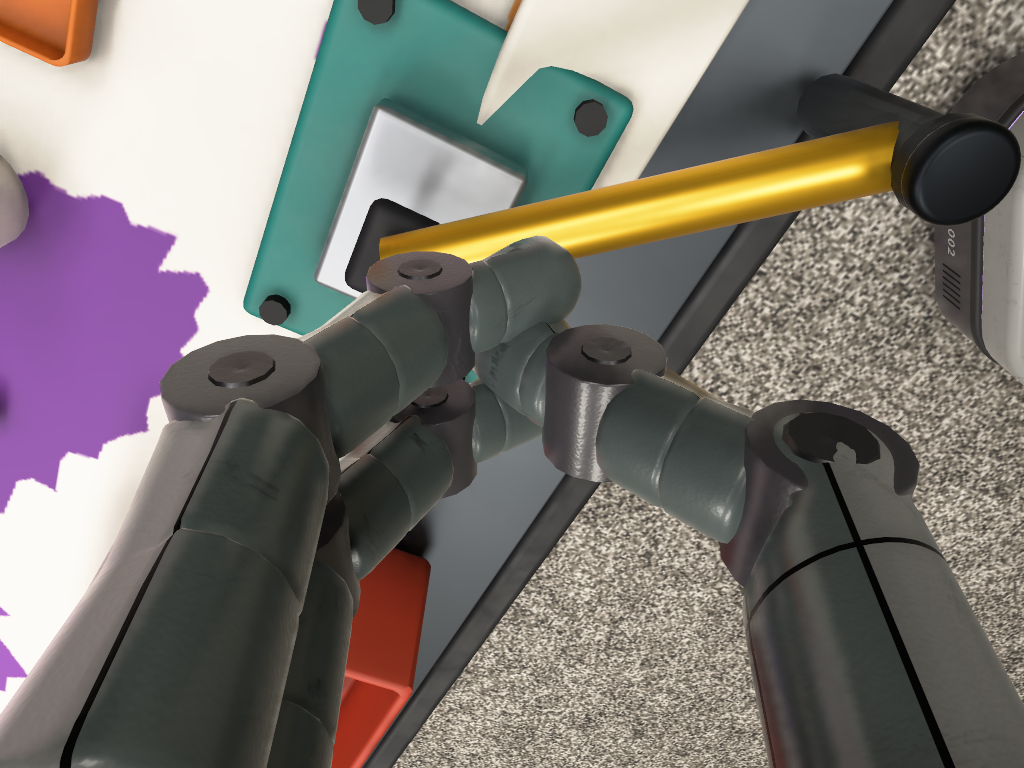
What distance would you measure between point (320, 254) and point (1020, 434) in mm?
1537

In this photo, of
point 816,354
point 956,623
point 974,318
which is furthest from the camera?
point 816,354

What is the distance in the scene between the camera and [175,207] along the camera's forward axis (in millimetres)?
375

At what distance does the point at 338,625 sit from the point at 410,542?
1.508 ft

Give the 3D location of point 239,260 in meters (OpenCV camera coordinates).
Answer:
(-0.157, -0.071, 0.391)

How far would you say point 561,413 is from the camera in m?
0.102

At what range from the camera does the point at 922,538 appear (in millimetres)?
71

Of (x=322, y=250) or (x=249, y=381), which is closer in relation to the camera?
(x=249, y=381)

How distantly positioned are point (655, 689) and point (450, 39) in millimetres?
1893

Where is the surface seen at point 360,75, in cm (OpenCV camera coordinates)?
(-7.2, -14.7, 32.5)

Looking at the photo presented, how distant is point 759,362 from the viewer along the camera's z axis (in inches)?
51.31

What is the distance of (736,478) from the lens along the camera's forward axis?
0.278 ft

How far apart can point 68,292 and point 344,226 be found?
7.53 inches

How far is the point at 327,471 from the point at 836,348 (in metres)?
1.368

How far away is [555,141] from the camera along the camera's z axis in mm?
340

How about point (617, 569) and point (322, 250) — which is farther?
point (617, 569)

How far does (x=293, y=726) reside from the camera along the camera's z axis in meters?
0.068

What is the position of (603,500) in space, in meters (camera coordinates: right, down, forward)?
(0.202, 0.257, 1.498)

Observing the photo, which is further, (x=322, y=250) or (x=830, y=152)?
(x=322, y=250)

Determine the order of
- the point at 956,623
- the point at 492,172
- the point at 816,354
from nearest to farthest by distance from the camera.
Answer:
1. the point at 956,623
2. the point at 492,172
3. the point at 816,354

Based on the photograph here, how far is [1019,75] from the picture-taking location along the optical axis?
937 mm

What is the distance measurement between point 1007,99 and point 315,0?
100.1 centimetres

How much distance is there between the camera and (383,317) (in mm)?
90
